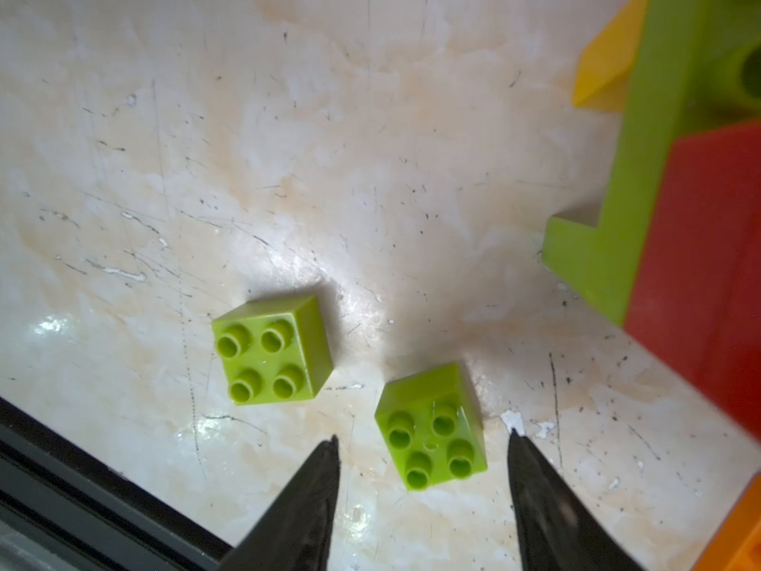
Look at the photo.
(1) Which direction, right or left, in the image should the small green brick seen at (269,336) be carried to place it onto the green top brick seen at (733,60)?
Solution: right
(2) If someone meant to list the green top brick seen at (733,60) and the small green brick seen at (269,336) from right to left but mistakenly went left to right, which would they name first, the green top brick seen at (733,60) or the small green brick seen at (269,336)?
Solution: the small green brick
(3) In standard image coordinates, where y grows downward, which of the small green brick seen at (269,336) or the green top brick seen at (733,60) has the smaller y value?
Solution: the green top brick
